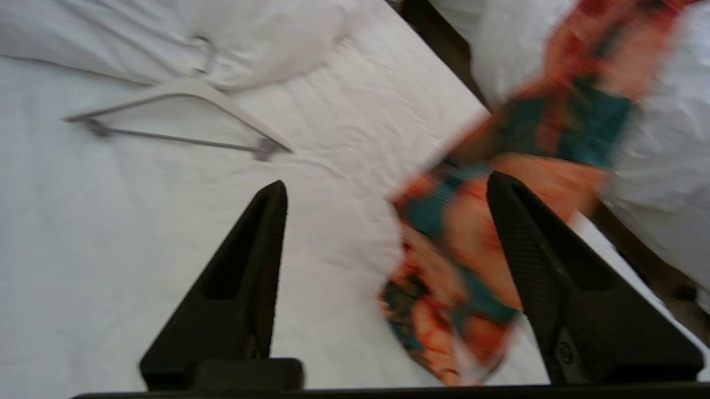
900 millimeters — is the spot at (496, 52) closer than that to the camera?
No
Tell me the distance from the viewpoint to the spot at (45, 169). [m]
About 0.662 meters
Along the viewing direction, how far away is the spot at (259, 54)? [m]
About 0.795 meters
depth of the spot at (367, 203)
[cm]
About 71.4 centimeters
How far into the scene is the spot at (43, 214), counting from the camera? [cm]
About 61.7 centimeters
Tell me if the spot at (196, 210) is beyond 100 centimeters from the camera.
No
